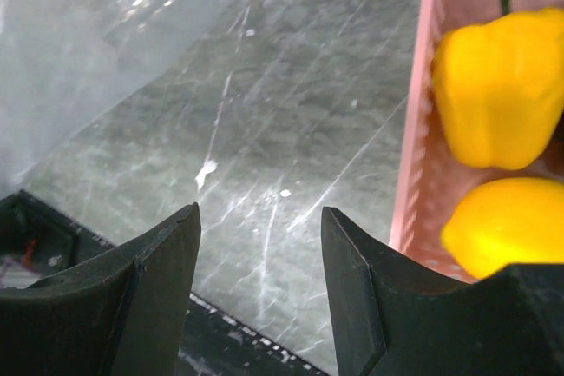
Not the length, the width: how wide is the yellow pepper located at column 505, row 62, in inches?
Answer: Just about 2.8 inches.
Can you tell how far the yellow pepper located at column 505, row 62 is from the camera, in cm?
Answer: The camera is 19.4 centimetres from the yellow pepper located at column 505, row 62.
